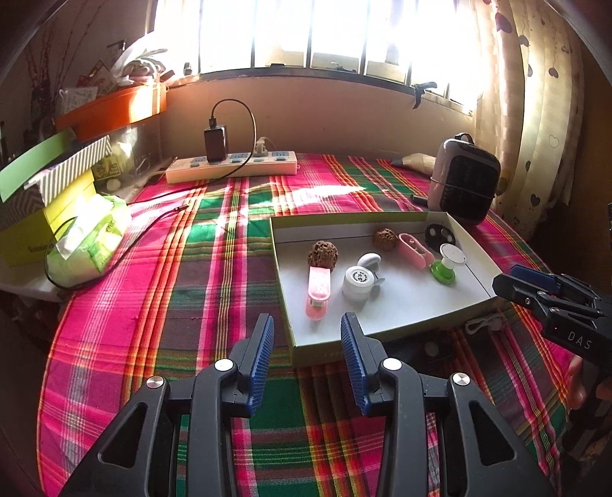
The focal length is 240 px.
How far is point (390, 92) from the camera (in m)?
0.480
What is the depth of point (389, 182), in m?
0.433
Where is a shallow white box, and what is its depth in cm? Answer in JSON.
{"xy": [411, 302], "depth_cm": 20.8}
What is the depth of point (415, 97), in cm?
48.4
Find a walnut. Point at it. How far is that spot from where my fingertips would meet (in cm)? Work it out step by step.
Where the fingertips would meet: at (305, 321), depth ≈ 13.1 cm
Walnut: at (324, 252), depth ≈ 21.2 cm
Forward = object depth - fingertip depth = 21.2 - 13.1 = 8.1 cm
Right of the fingertips ≈ 1.7 cm
Down from the fingertips ≈ -4.1 cm
Straight-line distance = √(forward² + right² + down²) = √(8.1² + 1.7² + (-4.1)²) = 9.2 cm
